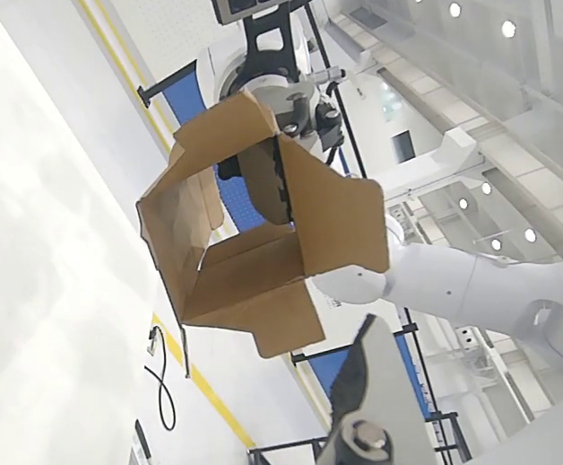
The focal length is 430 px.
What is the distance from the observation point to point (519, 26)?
17.113 feet

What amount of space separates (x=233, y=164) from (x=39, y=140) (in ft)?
1.174

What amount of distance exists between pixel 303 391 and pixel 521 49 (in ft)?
13.446

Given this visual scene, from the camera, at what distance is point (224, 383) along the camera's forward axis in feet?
8.185

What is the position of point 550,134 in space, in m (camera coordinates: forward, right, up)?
(5.363, 2.639, 0.957)

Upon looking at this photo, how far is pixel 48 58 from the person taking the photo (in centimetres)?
190.7

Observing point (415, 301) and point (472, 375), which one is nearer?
point (415, 301)

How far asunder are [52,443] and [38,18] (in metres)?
2.239

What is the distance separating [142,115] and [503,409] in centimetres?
455.3

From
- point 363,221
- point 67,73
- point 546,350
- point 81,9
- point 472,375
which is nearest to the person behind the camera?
point 363,221

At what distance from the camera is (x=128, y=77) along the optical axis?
2.876 meters

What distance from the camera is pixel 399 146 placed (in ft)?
21.376

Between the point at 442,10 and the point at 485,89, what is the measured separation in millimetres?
1101

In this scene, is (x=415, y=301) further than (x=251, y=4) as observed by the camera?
Yes

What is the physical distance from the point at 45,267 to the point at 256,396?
2.710 metres

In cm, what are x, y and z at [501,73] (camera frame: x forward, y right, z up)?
(576.5, 232.7, 170.4)

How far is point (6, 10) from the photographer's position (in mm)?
1703

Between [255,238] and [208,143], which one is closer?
[208,143]

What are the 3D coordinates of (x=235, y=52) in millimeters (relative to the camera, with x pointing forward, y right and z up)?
(393, -40, 153)

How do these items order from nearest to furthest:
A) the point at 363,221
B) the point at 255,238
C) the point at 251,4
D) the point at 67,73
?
1. the point at 363,221
2. the point at 251,4
3. the point at 255,238
4. the point at 67,73

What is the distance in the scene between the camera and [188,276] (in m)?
0.287

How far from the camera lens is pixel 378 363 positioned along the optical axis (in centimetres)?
11.2

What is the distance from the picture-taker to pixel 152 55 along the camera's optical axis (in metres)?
2.900
